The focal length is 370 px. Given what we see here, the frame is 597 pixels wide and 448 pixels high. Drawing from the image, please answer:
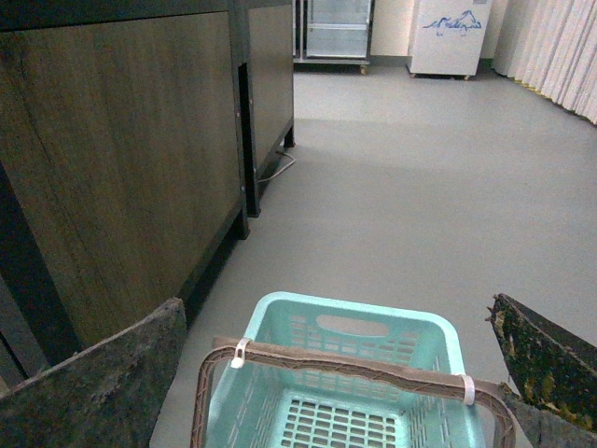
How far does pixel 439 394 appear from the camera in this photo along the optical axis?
12.35 inches

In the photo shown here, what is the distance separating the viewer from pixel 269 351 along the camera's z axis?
13.67 inches

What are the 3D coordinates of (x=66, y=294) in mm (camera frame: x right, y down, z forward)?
(-249, 70, 398)

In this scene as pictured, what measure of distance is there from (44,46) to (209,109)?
1.425 ft

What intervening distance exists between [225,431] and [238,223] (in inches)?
27.07

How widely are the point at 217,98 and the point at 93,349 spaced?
821 millimetres

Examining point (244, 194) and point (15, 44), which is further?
point (244, 194)

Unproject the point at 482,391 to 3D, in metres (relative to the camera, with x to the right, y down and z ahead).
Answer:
(0.156, 0.137, 0.312)

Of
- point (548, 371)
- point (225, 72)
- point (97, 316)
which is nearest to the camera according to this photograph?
point (548, 371)

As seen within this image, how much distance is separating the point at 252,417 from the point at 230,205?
575 mm

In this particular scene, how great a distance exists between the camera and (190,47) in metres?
0.656

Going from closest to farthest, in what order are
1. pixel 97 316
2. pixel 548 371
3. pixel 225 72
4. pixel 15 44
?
pixel 548 371
pixel 15 44
pixel 97 316
pixel 225 72

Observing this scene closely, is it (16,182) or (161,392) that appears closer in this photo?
(161,392)

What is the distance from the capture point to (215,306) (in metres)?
0.822

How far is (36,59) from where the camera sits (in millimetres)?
340

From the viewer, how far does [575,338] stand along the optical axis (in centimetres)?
7.6

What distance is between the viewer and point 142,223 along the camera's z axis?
0.540 metres

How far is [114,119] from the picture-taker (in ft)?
1.511

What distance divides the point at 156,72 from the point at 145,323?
562 mm

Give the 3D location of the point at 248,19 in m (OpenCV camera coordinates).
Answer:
(-0.126, -0.535, 0.941)

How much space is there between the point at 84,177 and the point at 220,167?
0.467 meters

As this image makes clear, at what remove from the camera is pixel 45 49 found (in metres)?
0.348

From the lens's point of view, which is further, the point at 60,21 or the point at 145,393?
the point at 60,21
